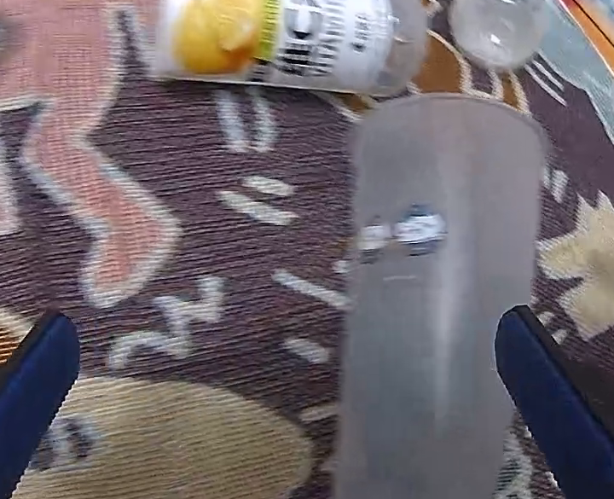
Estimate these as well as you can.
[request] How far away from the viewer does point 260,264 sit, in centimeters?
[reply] 22.1 cm
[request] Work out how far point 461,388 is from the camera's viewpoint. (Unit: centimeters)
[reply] 15.9 cm
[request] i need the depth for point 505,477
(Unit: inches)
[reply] 8.4 in
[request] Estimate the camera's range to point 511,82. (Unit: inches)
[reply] 12.9 in
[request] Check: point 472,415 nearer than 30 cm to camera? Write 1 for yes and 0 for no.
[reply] 1
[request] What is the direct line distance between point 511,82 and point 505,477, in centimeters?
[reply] 25.0 cm
